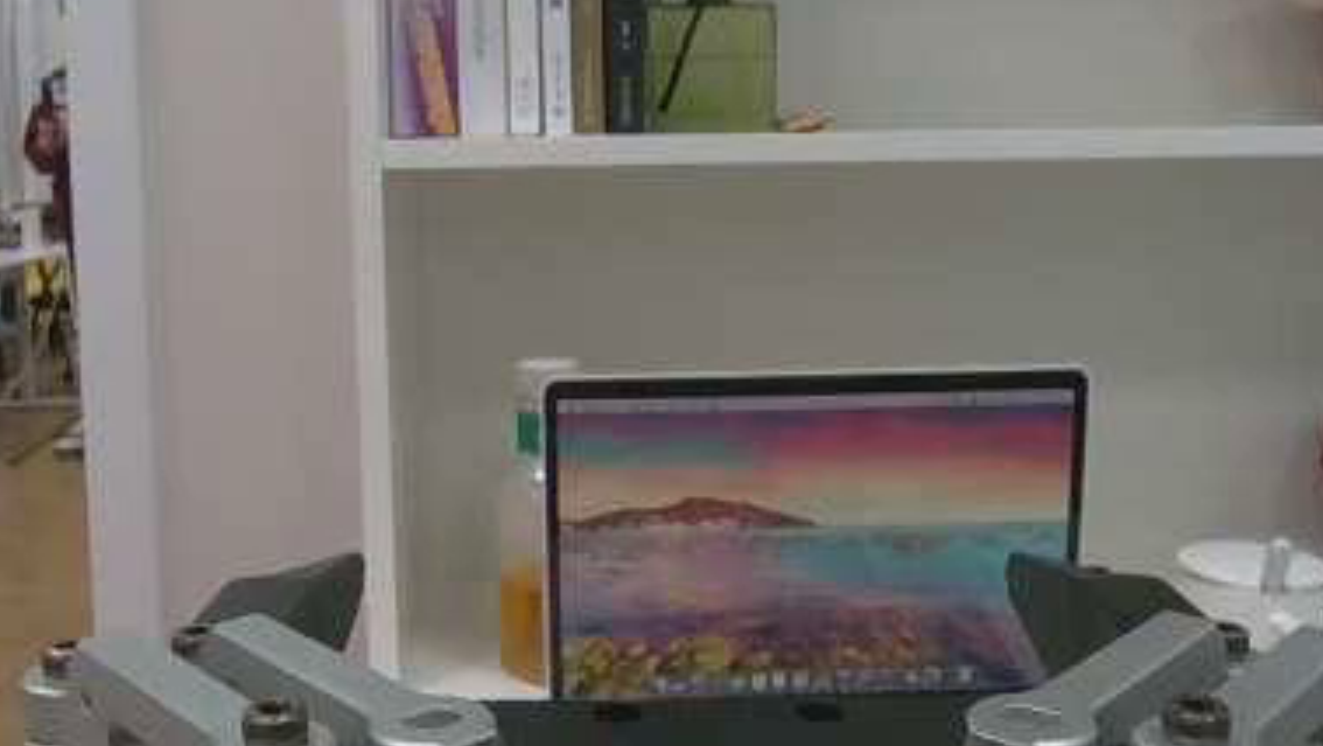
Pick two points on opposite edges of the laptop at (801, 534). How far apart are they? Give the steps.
Real span ≈ 29.3 cm
Edges: (549, 539), (1074, 529)
Span in the image = sqrt((1074 - 549)^2 + (539 - 529)^2) = 525 px
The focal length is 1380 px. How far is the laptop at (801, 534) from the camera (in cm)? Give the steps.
Depth = focal length * real span / span in the image = 1380 * 29.3 / 525 = 77.0 cm
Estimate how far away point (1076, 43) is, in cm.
107.9
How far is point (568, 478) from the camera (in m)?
0.749
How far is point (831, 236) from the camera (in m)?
1.082
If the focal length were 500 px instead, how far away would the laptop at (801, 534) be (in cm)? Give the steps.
Depth = focal length * real span / span in the image = 500 * 29.3 / 525 = 27.9 cm
